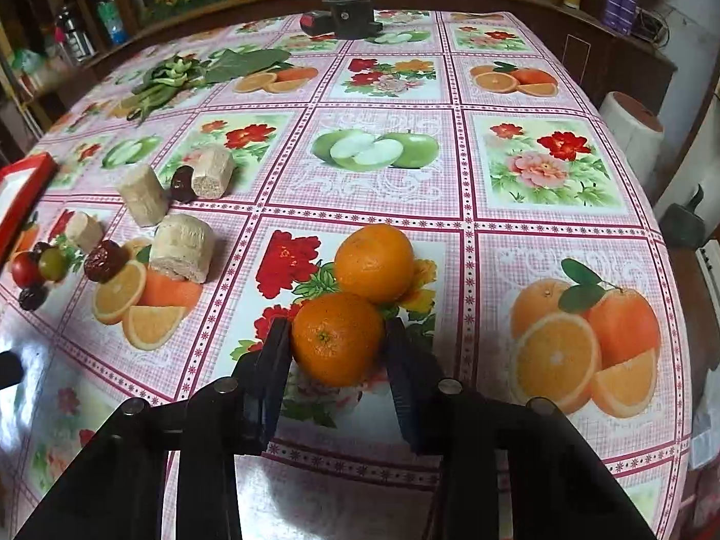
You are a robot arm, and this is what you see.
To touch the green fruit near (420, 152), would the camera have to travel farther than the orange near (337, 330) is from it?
yes

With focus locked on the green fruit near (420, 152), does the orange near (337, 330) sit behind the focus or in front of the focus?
in front of the focus

